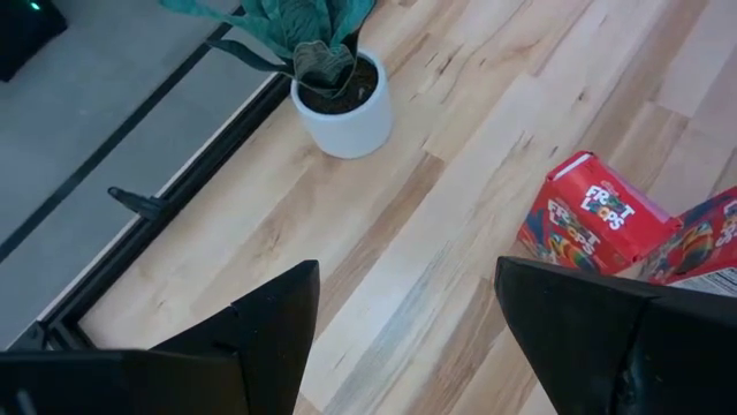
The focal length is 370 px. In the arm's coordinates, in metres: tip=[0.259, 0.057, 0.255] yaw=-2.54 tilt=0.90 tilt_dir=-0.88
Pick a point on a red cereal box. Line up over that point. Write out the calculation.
Red cereal box: at (594, 226)
Spot straight below the gripper: (416, 383)
Error right in the picture ≈ 0.122 m
Error up in the picture ≈ 0.077 m
Picture right, in the arm's axes = (cos(yaw), sin(yaw)) = (cos(-2.54), sin(-2.54)) = (-0.824, -0.566)
Picture up, in the arm's axes = (-sin(yaw), cos(yaw)) = (0.566, -0.824)
Move = error right * picture right + error up * picture up = 0.122 * (-0.824, -0.566) + 0.077 * (0.566, -0.824) = (-0.057, -0.132) m
New position = tip + move = (0.259, 0.057) + (-0.057, -0.132) = (0.202, -0.075) m
Length of the move = sqrt((-0.057)^2 + (-0.132)^2) = 0.144 m
Lined up already (within 0.02 m)? 0.144 >= 0.02, so no
